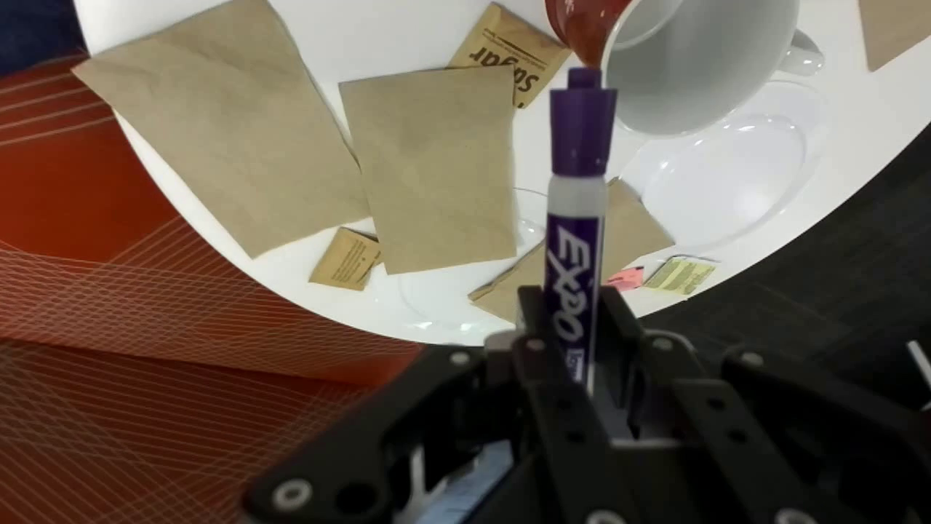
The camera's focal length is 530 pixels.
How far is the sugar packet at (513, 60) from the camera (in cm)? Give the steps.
Actual span: about 6.0 cm
Edges: (469, 32), (548, 82)
Span in the image = sqrt((548 - 469)^2 + (82 - 32)^2) = 93 px
Distance from the camera = focal length * actual span / span in the image = 530 * 6.0 / 93 = 34.2 cm
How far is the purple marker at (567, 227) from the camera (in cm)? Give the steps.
Actual span: about 1.5 cm
Edges: (547, 226), (602, 231)
Span in the image = sqrt((602 - 547)^2 + (231 - 226)^2) = 55 px
Distance from the camera = focal length * actual span / span in the image = 530 * 1.5 / 55 = 14.5 cm
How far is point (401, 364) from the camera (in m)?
1.17
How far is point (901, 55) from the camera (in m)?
0.39
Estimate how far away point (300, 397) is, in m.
1.15
